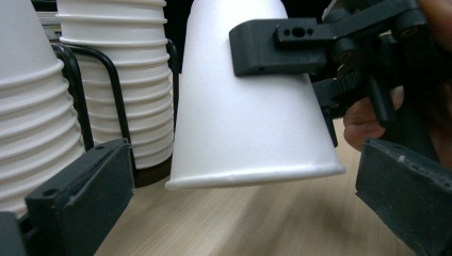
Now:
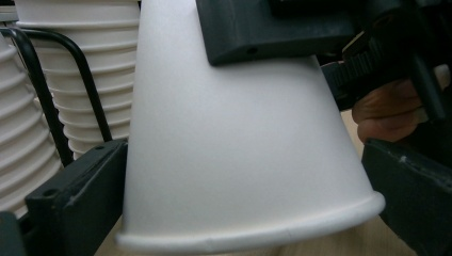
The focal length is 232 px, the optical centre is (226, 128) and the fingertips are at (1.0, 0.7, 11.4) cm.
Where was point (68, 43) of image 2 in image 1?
[104, 58]
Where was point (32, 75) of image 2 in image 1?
[72, 85]
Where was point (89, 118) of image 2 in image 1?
[113, 124]
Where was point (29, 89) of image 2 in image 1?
[69, 97]
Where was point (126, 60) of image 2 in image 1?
[150, 74]
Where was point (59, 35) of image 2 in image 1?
[96, 52]
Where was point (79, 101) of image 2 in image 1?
[107, 109]
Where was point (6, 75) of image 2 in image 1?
[54, 85]
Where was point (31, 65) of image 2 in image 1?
[74, 77]
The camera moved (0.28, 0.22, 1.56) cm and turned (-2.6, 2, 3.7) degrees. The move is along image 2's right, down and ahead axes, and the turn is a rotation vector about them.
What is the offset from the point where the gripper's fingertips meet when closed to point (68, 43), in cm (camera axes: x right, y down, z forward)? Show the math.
Same point in image 1: (104, 58)
Lens distortion: small
Corrected for the turn = (104, 58) rotated by (2.6, -2, -3.7) degrees = (87, 53)
Parallax in x = 87 - 68 = 19 px
Pixels from centre = 87 - 226 = -139 px
Depth = (focal length * move right - pixels from centre * move ahead) / parallax = (232 * 0.28 - (-139) * 1.56) / 19 = (64.96 - (-216.84)) / 19 = 281.8 / 19 = 14.8 cm
Right of the camera = (x - centre x) * depth / focal length = (68 - 226) * 14.8 / 232 = -10.1 cm
Down from the camera = (y - centre y) * depth / focal length = (43 - 128) * 14.8 / 232 = -5.4 cm
From the fingertips = (right, down, depth) - fingertips = (-10.1, -5.4, 14.8) - (1.0, 0.7, 11.4) = (-11.1, -6.1, 3.4) cm
Would closing now pinch that exact spot? no
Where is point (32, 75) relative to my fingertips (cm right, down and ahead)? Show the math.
Same point in image 1: (72, 85)
Lens distortion: small
Corrected for the turn = (72, 85) rotated by (2.6, -2, -3.7) degrees = (56, 83)
Parallax in x = 56 - 32 = 24 px
Pixels from centre = 56 - 226 = -170 px
Depth = (focal length * move right - pixels from centre * move ahead) / parallax = (232 * 0.28 - (-170) * 1.56) / 24 = (64.96 - (-265.2)) / 24 = 330.16 / 24 = 13.8 cm
Right of the camera = (x - centre x) * depth / focal length = (32 - 226) * 13.8 / 232 = -11.5 cm
Down from the camera = (y - centre y) * depth / focal length = (75 - 128) * 13.8 / 232 = -3.2 cm
From the fingertips = (right, down, depth) - fingertips = (-11.5, -3.2, 13.8) - (1.0, 0.7, 11.4) = (-12.5, -3.9, 2.4) cm
Would closing now pinch that exact spot? no
